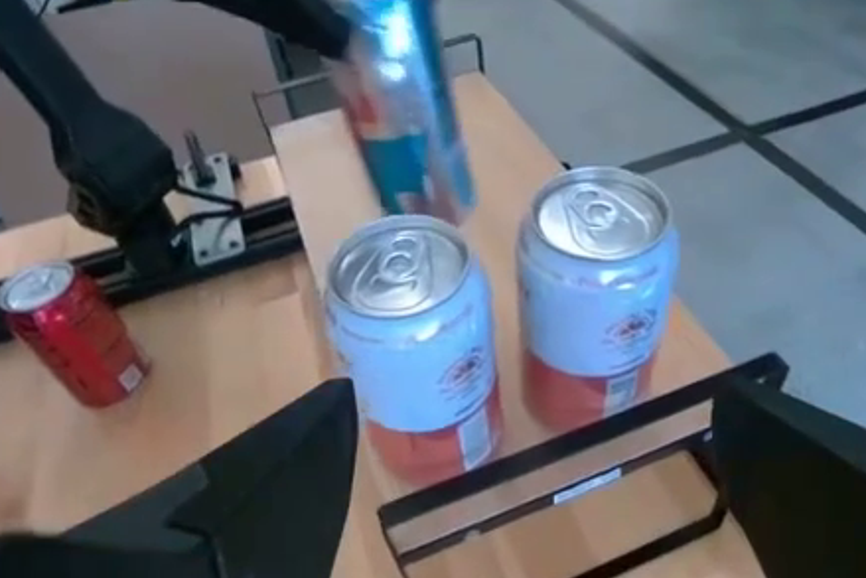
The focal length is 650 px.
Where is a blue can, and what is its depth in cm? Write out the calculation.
Position in the image: (389, 75)
Edges: (344, 103), (448, 83)
Apparent size = sqrt((448 - 344)**2 + (103 - 83)**2) = 106 px
Actual size ~ 4.7 cm
Depth = focal length * actual size / apparent size = 650 * 4.7 / 106 = 28.8 cm
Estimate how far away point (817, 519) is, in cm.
8.0
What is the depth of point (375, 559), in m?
0.436
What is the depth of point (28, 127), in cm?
166.5
